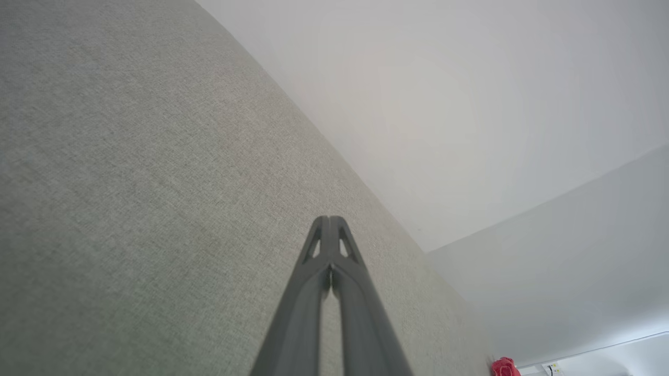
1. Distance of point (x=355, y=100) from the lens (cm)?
65.2 cm from the camera.
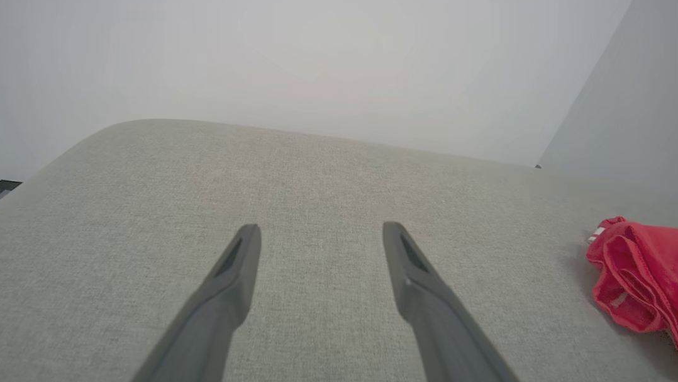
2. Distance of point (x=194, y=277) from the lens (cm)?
22.5 cm from the camera.
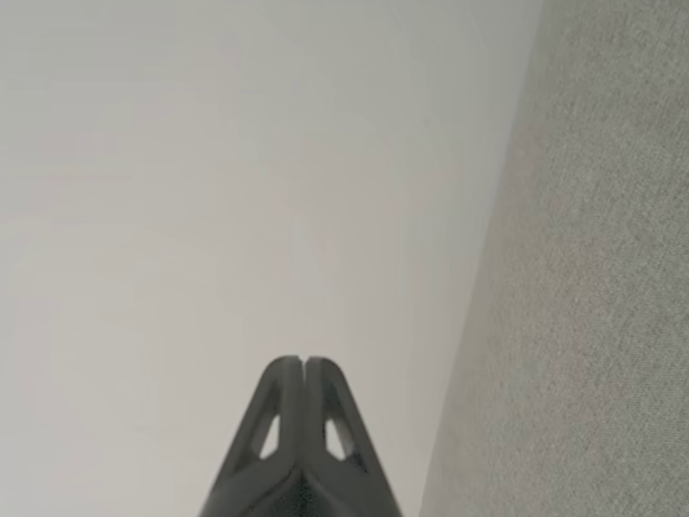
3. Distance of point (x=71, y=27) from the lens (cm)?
49.3 cm from the camera.
